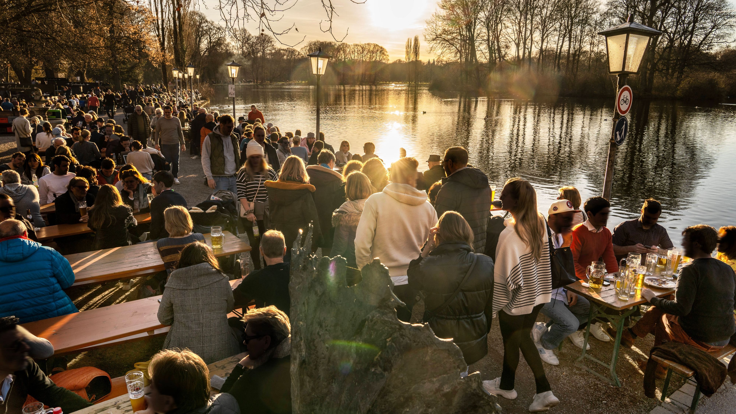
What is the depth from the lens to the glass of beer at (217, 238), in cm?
492.2
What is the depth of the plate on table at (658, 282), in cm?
421.9
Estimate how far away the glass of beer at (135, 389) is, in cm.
235.0
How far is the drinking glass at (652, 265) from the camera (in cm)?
448.8
